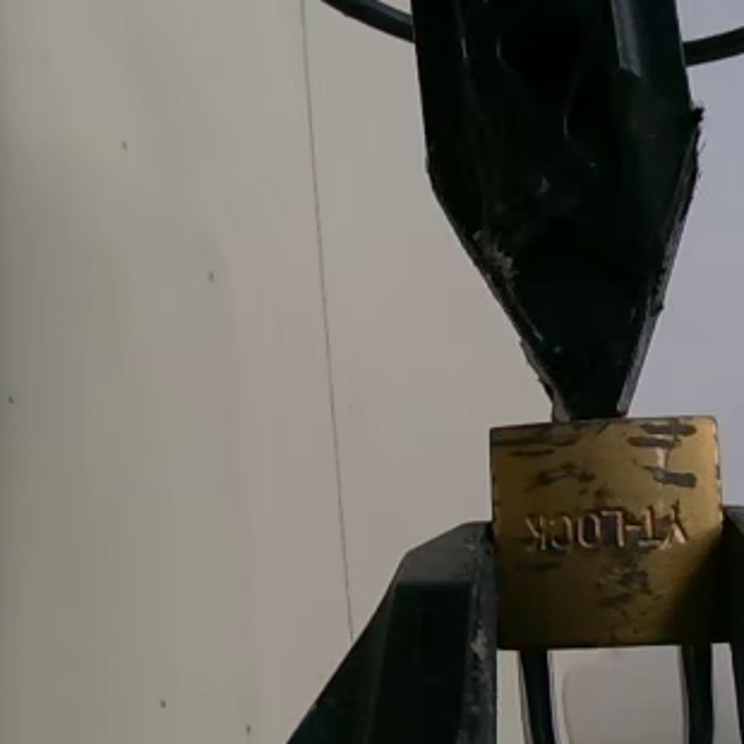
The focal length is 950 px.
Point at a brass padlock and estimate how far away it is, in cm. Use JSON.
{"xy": [606, 529], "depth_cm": 9.9}
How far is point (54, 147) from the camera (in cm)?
23.9
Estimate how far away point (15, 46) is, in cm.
23.5
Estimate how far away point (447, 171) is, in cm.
10.0
